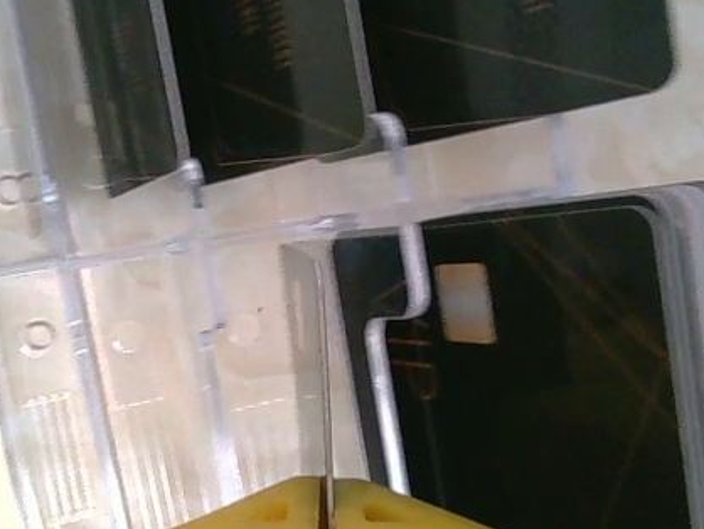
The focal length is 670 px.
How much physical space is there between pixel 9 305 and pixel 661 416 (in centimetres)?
14.7

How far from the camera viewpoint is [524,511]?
95mm

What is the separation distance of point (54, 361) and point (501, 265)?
124mm

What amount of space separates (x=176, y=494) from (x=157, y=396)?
0.087ft

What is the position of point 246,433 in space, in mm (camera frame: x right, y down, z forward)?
(-28, 45, 174)

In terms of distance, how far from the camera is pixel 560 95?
86mm

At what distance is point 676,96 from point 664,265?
0.155 metres

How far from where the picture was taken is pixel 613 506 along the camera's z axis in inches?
3.30

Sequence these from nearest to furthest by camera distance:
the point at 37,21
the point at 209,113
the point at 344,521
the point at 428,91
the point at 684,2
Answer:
1. the point at 344,521
2. the point at 428,91
3. the point at 209,113
4. the point at 37,21
5. the point at 684,2

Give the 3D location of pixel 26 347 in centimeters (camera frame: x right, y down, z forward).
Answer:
(-8.2, 2.1, 16.3)

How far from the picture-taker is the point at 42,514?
166 millimetres

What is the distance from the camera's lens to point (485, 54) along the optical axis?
9.1 centimetres

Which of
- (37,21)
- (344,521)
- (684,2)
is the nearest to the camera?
(344,521)

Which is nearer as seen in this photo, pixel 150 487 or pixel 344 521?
pixel 344 521

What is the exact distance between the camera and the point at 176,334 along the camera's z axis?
17.1 cm

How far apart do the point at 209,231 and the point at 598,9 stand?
0.111 metres

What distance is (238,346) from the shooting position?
17.1 cm

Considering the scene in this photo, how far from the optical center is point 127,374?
0.169 metres

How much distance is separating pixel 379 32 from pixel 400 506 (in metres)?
0.066

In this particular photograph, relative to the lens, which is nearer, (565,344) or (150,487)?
(565,344)

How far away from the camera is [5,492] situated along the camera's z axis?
0.163 meters

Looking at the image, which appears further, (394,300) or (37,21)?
(37,21)

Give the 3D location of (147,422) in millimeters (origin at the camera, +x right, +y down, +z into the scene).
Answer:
(-53, 41, 170)
